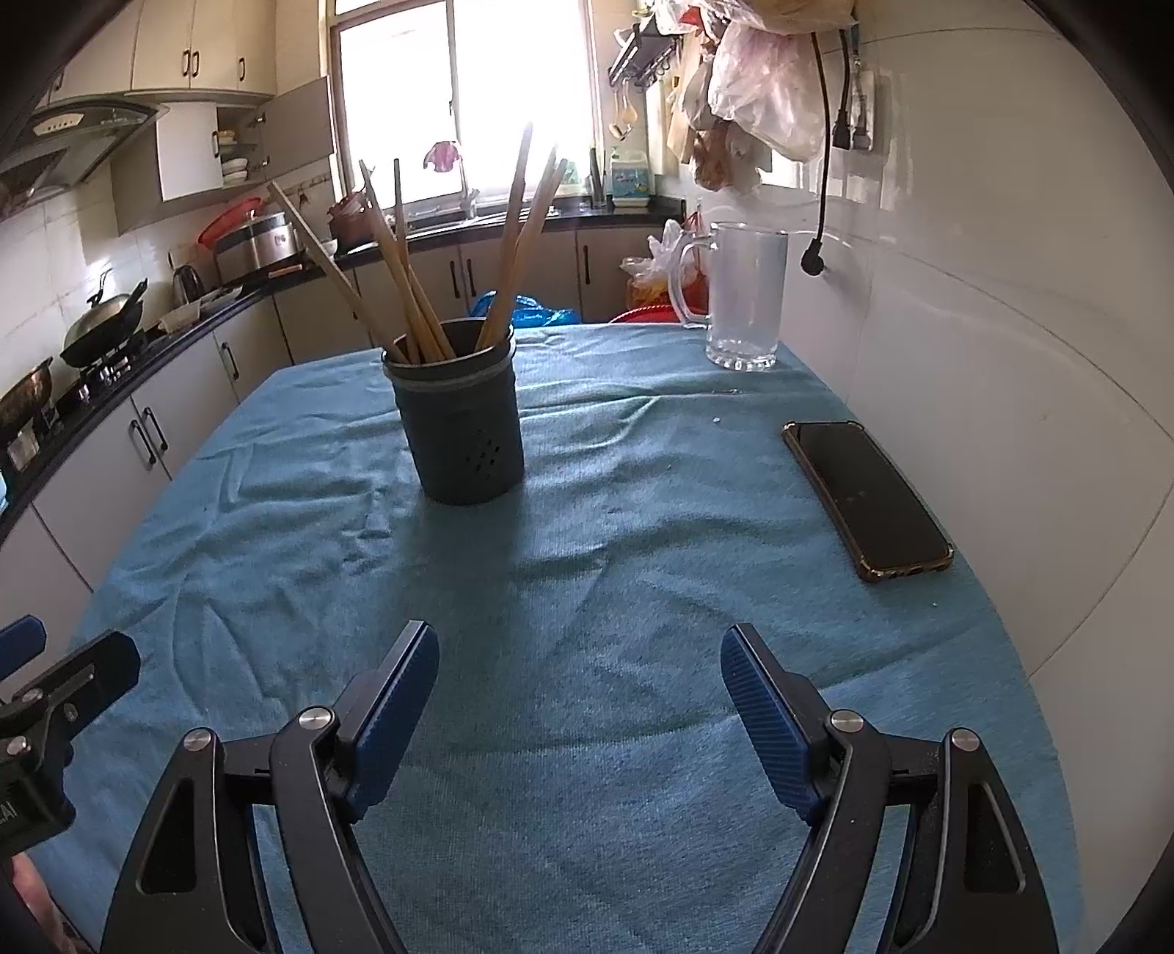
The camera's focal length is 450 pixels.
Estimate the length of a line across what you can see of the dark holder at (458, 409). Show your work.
Actual size: about 7.3 cm
Edges: (405, 431), (516, 395)
Size in pixels = sqrt((516 - 405)^2 + (431 - 395)^2) = 117 px
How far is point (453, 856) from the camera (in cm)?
13.4
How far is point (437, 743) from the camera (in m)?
0.174
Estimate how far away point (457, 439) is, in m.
0.261
